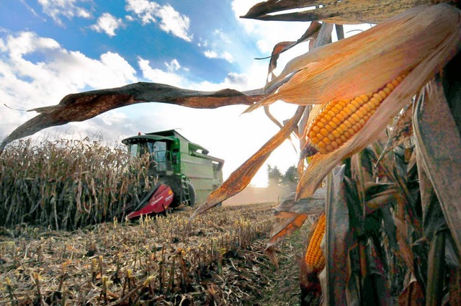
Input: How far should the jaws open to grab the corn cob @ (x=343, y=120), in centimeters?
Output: The corn cob @ (x=343, y=120): about 4.1cm.
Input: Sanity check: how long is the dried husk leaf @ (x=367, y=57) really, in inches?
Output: Somewhere around 9.4in.
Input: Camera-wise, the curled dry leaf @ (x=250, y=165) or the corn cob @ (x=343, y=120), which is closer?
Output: It looks like the corn cob is nearer.
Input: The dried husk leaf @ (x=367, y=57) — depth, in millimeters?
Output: I'd estimate 341mm.
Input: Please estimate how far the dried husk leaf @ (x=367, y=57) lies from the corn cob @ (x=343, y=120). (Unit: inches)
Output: I'd say 2.8in.
